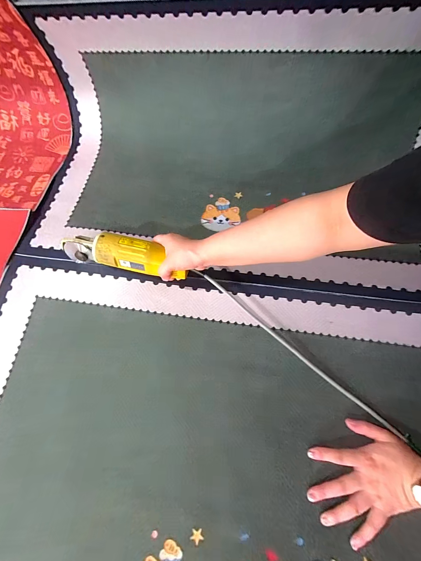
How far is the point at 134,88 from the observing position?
533mm

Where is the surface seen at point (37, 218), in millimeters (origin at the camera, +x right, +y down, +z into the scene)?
(-377, -134, 519)

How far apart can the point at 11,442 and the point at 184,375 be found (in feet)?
0.958

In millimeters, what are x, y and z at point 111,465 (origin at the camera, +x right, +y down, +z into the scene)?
(-151, 284, 366)

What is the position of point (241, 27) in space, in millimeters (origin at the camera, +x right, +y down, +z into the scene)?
(55, -451, 425)

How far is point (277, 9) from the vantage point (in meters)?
0.397

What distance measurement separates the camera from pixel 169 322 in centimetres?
44.2

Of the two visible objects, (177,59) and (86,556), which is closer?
(86,556)

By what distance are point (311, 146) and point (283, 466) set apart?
63.2cm

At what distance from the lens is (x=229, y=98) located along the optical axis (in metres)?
0.532

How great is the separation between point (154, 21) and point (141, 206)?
0.322 m

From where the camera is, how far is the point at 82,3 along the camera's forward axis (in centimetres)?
41.8

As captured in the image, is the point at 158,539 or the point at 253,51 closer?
the point at 158,539

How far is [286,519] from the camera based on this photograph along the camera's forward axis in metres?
0.342

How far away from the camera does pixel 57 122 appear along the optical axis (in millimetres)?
601

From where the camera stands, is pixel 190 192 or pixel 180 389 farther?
pixel 190 192

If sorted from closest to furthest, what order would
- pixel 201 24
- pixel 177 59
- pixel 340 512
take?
pixel 340 512
pixel 201 24
pixel 177 59

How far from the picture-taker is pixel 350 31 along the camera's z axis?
413mm

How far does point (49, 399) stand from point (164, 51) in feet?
2.248

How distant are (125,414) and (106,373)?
73 mm

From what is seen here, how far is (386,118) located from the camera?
506 mm

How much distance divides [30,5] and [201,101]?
335 millimetres

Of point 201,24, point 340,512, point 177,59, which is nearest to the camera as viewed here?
point 340,512
